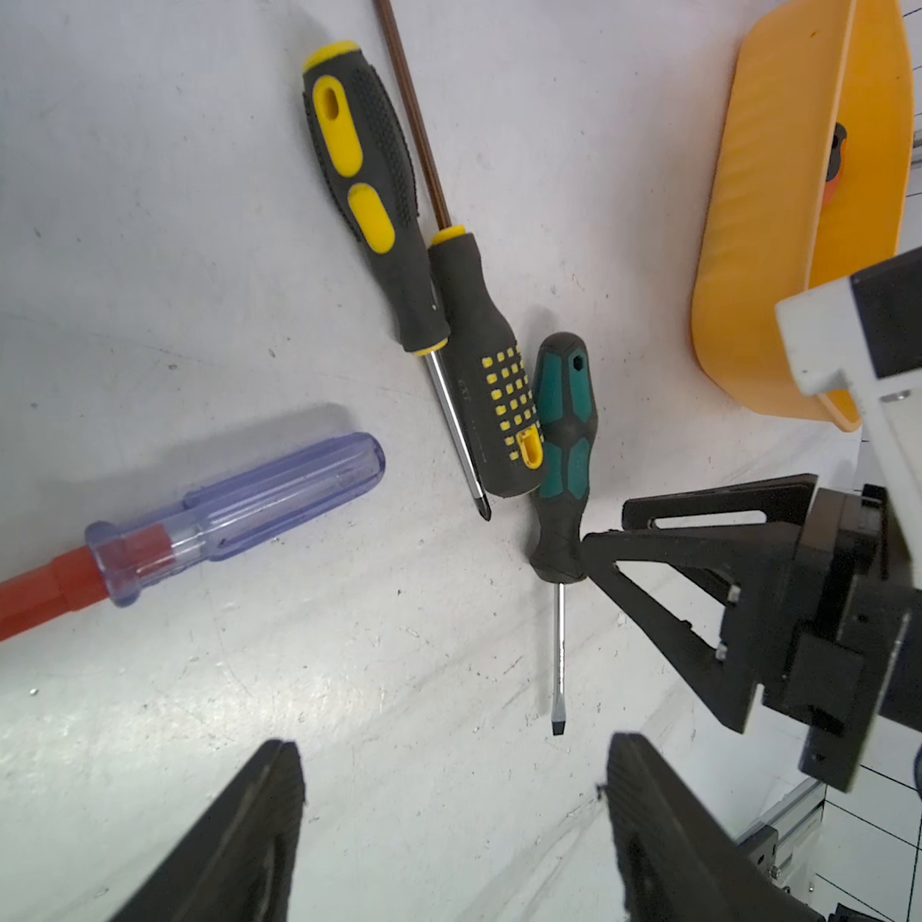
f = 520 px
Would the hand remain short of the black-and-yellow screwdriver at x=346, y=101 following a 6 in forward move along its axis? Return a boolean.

False

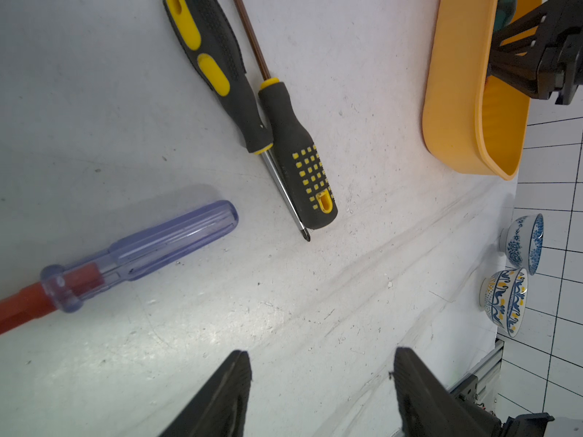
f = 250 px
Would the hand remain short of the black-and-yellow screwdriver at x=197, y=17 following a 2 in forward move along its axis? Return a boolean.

True

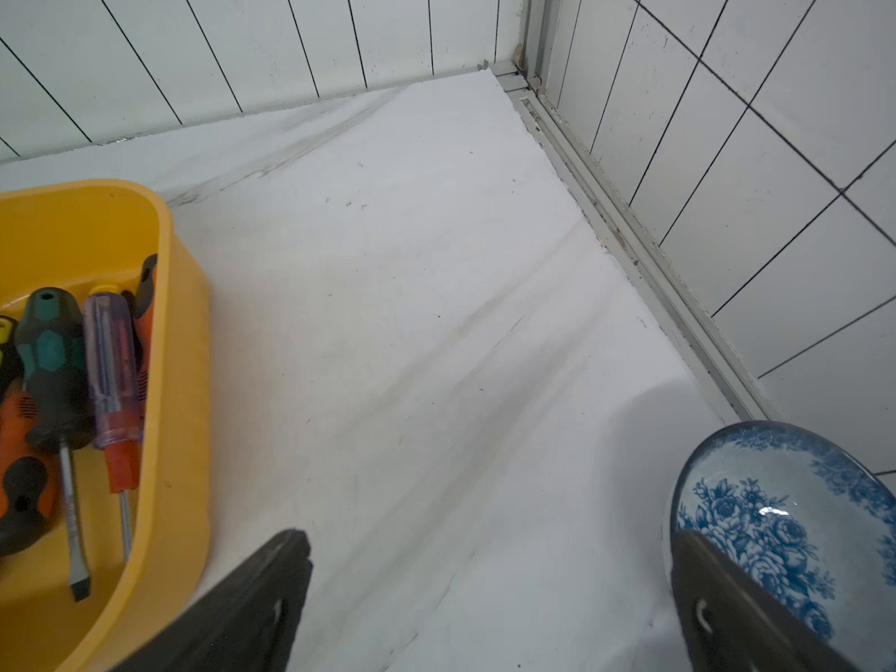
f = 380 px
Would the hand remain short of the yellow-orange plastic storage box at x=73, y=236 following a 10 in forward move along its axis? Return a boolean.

False

